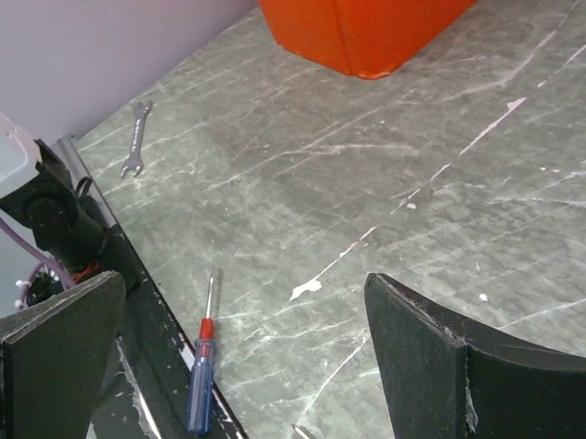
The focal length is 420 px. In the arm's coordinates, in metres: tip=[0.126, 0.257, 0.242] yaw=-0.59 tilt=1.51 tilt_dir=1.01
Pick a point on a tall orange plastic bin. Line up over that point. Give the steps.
Tall orange plastic bin: at (359, 36)
Spot straight below the gripper: (362, 421)
Offset right in the picture: about 0.066 m
Offset up in the picture: about 0.401 m
Picture right, in the arm's axes = (cos(yaw), sin(yaw)) = (cos(-0.59), sin(-0.59)) = (0.831, -0.556)
Picture up, in the arm's axes = (-sin(yaw), cos(yaw)) = (0.556, 0.831)
Move = offset right * picture right + offset up * picture up = 0.066 * (0.831, -0.556) + 0.401 * (0.556, 0.831) = (0.278, 0.297) m
Goal = tip + move = (0.126, 0.257) + (0.278, 0.297) = (0.404, 0.554) m
Length of the move = sqrt(0.278^2 + 0.297^2) = 0.407 m
Lined up before moving (within 0.02 m)? 0.407 >= 0.02, so no
